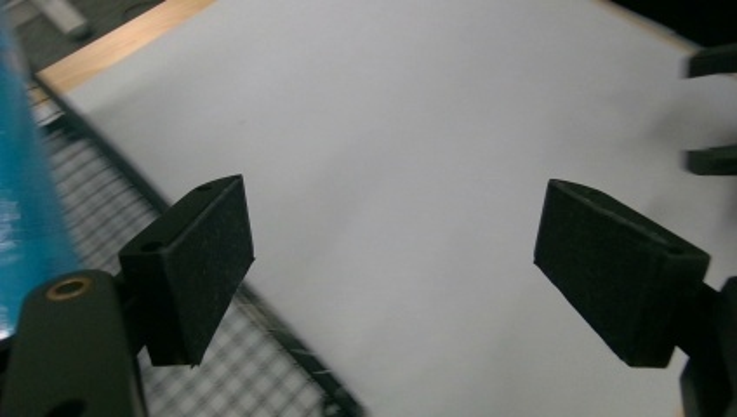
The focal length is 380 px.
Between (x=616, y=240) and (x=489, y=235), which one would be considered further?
(x=489, y=235)

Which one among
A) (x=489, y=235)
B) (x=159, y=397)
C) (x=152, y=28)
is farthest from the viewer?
(x=152, y=28)

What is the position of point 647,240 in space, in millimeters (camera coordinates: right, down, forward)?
(51, 6, 69)

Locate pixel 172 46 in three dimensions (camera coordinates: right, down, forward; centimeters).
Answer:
(-18.0, -15.0, 34.4)

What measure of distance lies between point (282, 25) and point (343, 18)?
0.194 feet

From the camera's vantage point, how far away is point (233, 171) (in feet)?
0.968

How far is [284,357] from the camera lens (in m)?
0.239

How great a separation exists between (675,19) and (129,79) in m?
0.542

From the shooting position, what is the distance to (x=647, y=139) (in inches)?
12.80

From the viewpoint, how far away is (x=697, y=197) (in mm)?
305

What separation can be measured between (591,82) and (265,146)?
0.993 feet

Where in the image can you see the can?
[21, 200]

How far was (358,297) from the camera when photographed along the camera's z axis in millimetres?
260

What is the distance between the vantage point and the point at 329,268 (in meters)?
0.268

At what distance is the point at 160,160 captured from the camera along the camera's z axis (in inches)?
11.59

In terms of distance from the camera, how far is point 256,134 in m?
0.310

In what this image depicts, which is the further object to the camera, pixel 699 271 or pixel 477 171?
pixel 477 171

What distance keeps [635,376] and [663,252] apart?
0.244 meters
